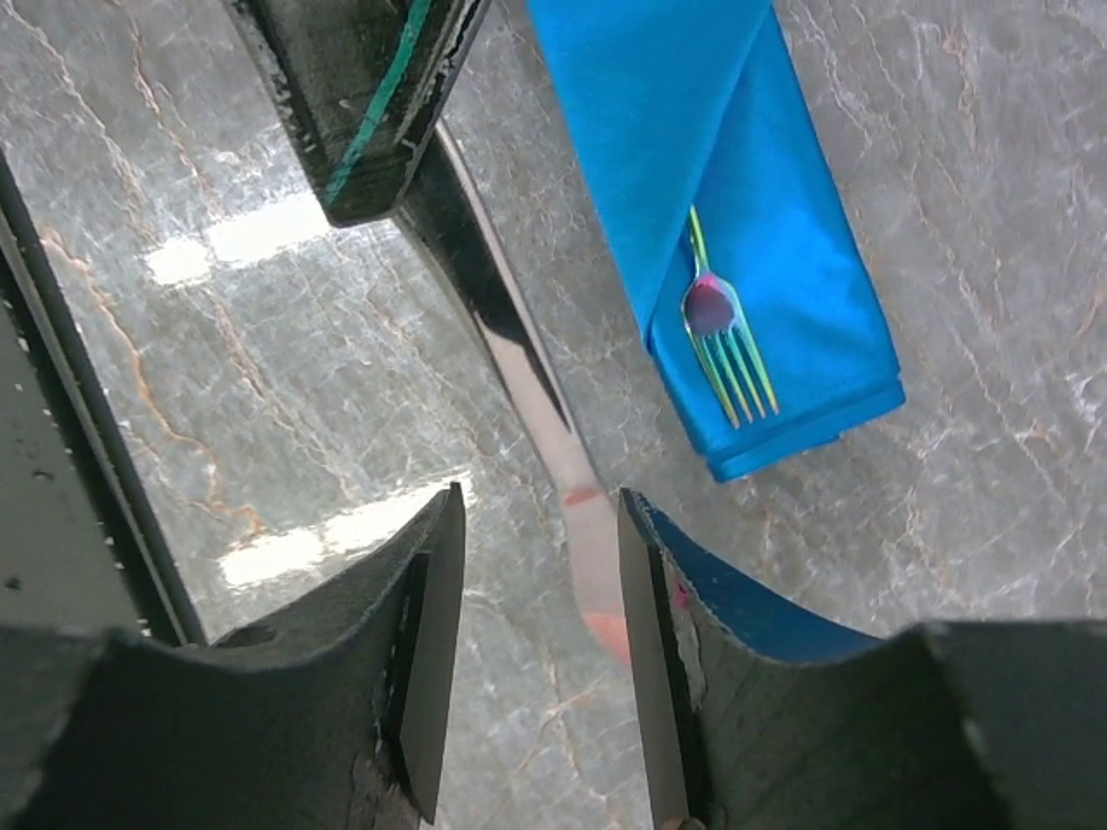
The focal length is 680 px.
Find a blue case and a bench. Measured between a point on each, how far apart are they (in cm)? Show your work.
Blue case: at (768, 182), depth ≈ 26.4 cm
Bench: at (986, 225), depth ≈ 28.2 cm
Difference across the image ≈ 9.9 cm
Depth difference = 28.2 - 26.4 = 1.8 cm
Total distance = sqrt(difference across the image^2 + depth difference^2) = sqrt(9.9^2 + 1.8^2) = 10.1 cm
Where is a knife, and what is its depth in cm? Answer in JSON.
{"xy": [516, 367], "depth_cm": 14.9}
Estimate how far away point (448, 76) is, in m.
0.11
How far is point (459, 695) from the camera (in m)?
0.31
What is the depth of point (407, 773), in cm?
8.4
